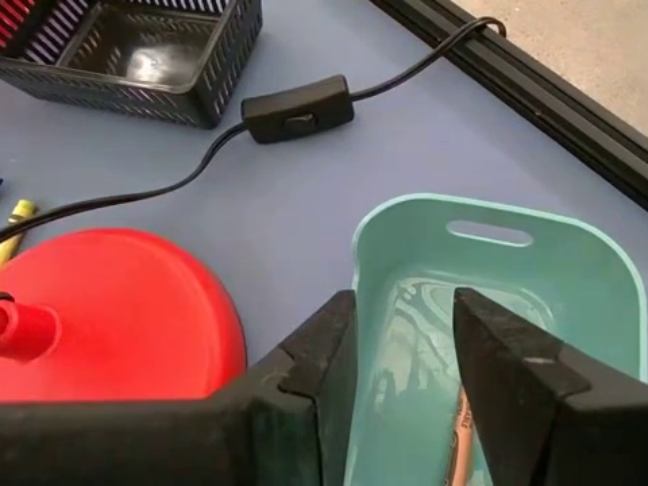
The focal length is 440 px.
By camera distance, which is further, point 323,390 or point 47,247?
point 47,247

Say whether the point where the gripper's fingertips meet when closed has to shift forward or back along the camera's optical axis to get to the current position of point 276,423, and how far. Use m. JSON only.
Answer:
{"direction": "back", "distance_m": 0.062}

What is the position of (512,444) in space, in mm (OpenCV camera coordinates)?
(32, 34, 71)

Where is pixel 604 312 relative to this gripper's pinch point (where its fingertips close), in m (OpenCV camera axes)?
(0.086, 0.008, 0.050)

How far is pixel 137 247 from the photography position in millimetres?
223

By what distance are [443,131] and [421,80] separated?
1.57 inches

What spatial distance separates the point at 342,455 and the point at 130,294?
15.9 cm

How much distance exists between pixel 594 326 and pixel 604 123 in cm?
11.2

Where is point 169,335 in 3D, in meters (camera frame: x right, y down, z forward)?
(-0.068, 0.041, 0.202)

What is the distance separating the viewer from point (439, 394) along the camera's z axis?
193 mm

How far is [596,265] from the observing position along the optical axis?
6.16 inches

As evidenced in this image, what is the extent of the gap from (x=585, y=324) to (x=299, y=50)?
0.233m

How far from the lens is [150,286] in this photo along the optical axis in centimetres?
21.2

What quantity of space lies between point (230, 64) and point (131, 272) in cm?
13.1

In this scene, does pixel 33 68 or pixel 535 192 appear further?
pixel 33 68

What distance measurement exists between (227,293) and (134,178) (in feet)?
0.329

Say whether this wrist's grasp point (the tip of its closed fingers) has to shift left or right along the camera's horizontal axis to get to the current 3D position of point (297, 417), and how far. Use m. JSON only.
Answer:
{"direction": "left", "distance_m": 0.024}

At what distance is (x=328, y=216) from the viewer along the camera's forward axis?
240 millimetres

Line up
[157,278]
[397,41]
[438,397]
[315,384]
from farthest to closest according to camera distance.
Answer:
[397,41] > [157,278] > [438,397] > [315,384]

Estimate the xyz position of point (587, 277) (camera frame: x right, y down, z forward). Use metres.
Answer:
(0.104, 0.014, 0.163)

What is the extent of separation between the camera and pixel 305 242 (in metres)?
0.237

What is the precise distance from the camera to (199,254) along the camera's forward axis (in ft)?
0.804

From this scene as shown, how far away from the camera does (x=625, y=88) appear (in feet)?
3.657

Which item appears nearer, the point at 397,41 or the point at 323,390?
the point at 323,390

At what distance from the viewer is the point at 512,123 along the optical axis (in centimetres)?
24.1

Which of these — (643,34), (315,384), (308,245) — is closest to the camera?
(315,384)

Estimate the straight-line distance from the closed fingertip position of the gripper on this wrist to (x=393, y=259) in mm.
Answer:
92
